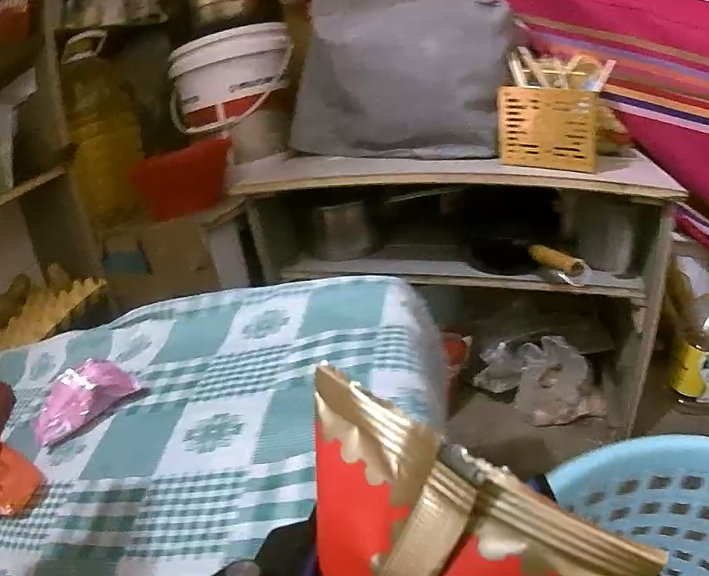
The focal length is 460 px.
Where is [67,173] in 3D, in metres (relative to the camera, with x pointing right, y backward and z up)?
(-0.604, -0.797, 0.260)

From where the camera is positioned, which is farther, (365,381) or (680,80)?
(680,80)

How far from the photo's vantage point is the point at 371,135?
83.9 centimetres

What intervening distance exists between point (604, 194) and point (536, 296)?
14.69 inches

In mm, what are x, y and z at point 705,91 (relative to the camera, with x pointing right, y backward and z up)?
(720, -711, 477)

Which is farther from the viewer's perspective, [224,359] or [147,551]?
[224,359]

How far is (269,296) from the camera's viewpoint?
0.496 metres

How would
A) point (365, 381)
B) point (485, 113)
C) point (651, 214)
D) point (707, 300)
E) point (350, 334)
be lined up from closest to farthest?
point (365, 381), point (350, 334), point (651, 214), point (485, 113), point (707, 300)

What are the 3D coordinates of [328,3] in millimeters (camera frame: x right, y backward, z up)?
(-76, -782, 569)

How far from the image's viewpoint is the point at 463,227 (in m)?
0.964

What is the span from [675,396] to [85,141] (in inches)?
58.41

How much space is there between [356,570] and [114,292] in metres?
1.005

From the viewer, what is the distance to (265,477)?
0.272 m

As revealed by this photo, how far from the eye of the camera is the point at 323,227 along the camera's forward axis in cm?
93.3

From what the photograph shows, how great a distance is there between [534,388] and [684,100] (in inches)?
28.85

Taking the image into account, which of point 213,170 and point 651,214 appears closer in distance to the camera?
point 651,214

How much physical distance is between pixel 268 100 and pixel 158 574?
976 millimetres

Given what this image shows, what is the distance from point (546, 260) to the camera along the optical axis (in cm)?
62.8

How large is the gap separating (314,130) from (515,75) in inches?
17.81

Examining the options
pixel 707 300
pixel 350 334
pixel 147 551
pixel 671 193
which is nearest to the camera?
pixel 147 551

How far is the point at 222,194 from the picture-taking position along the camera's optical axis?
931mm

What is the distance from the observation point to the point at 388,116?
0.791 m

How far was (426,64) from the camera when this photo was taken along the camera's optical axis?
0.707m
